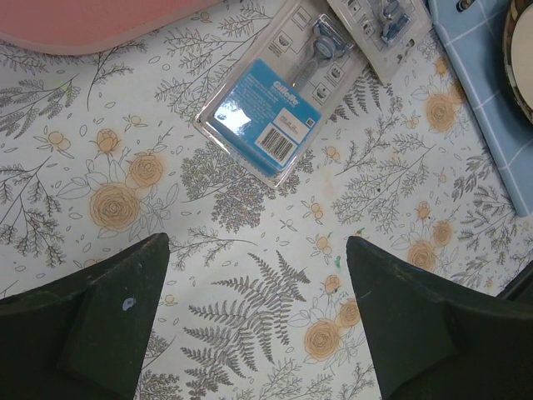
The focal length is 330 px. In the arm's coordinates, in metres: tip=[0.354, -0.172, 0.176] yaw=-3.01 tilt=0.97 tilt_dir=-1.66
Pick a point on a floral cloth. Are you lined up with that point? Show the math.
Floral cloth: pixel (106, 164)
Going straight down, the gripper lands at: (205, 231)
Offset right in the image: about -0.085 m
Offset up in the image: about 0.057 m
Image right, in the arm's axes = (cos(yaw), sin(yaw)) = (cos(-3.01), sin(-3.01)) = (-0.991, -0.131)
Image up, in the arm's axes = (-sin(yaw), cos(yaw)) = (0.131, -0.991)
Move = offset right * image right + offset up * image up = -0.085 * (-0.991, -0.131) + 0.057 * (0.131, -0.991) = (0.092, -0.045) m
Goal = tip + move = (0.354, -0.172) + (0.092, -0.045) = (0.446, -0.217) m
Distance to move = sqrt(0.092^2 + (-0.045)^2) = 0.102 m
Lined up (within 0.02 m)? 0.102 >= 0.02, so no
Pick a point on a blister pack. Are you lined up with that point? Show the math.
Blister pack: pixel (280, 93)
Going straight down, the gripper lands at: (205, 231)
Offset right in the image: about 0.061 m
Offset up in the image: about 0.126 m
Image right, in the arm's axes = (cos(yaw), sin(yaw)) = (cos(-3.01), sin(-3.01)) = (-0.991, -0.131)
Image up, in the arm's axes = (-sin(yaw), cos(yaw)) = (0.131, -0.991)
Move = offset right * image right + offset up * image up = 0.061 * (-0.991, -0.131) + 0.126 * (0.131, -0.991) = (-0.044, -0.133) m
Goal = tip + move = (0.354, -0.172) + (-0.044, -0.133) = (0.310, -0.305) m
Distance to move = sqrt((-0.044)^2 + (-0.133)^2) = 0.140 m
Lined up (within 0.02 m)? 0.140 >= 0.02, so no
